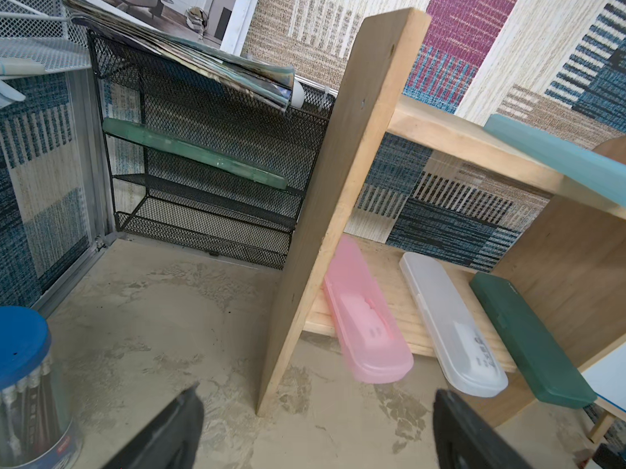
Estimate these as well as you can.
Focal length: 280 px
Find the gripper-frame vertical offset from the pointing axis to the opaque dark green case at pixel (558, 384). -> down 19.9 cm
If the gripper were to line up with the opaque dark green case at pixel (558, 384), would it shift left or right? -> right
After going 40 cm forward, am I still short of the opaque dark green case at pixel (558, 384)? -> no
